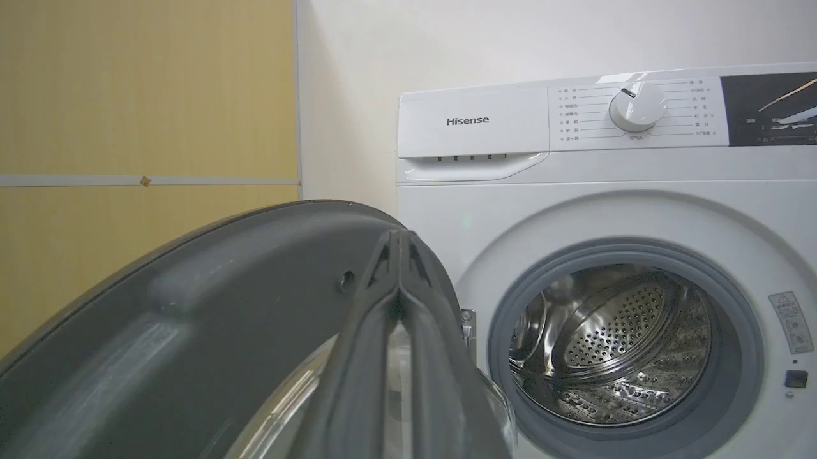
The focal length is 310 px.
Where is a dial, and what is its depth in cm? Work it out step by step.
Location: (636, 106)
Edge pixels: (618, 128), (657, 86)
Size in the image = √((657 − 618)² + (128 − 86)²) = 57 px
Actual size ≈ 6.5 cm
Depth = focal length × actual size / size in the image = 310 × 6.5 / 57 = 35.4 cm
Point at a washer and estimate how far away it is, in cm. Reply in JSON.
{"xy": [574, 185], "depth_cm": 39.0}
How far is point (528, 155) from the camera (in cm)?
40.7
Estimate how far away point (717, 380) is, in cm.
39.6
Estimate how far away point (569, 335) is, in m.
0.77
